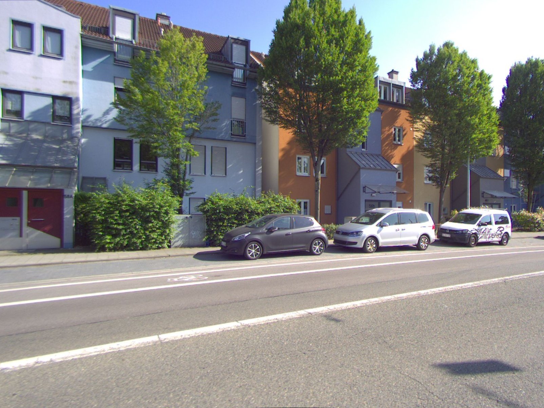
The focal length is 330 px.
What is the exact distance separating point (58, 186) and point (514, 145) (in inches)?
1170

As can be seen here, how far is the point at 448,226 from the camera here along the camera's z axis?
52.3ft

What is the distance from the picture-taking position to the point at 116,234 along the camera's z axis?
12483mm

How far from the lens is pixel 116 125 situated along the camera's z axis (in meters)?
16.3

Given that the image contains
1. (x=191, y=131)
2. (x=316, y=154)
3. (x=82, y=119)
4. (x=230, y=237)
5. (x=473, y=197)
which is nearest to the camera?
(x=230, y=237)

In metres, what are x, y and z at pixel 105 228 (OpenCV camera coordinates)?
(-5.86, 0.85, 12.29)

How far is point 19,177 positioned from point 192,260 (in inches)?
281

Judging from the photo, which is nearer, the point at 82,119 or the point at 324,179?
the point at 82,119

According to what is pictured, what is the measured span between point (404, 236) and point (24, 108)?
53.6 ft

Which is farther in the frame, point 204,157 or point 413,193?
point 413,193

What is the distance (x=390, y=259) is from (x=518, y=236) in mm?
15150

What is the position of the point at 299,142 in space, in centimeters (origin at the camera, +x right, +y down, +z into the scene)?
(146, -312, 1759)

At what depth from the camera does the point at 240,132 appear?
18859mm

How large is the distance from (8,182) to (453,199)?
90.8 ft

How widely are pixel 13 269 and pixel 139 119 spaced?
6.74 meters

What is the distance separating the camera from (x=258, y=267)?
930cm

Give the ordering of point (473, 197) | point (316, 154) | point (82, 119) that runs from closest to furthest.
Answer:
point (82, 119) → point (316, 154) → point (473, 197)

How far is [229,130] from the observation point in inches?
725

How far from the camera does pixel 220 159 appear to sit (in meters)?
18.5

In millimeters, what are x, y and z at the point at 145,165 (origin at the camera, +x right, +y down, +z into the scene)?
(-7569, -2233, 20772)

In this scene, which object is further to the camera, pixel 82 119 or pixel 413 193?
pixel 413 193

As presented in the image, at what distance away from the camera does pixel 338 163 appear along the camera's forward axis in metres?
21.9

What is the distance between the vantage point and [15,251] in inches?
464
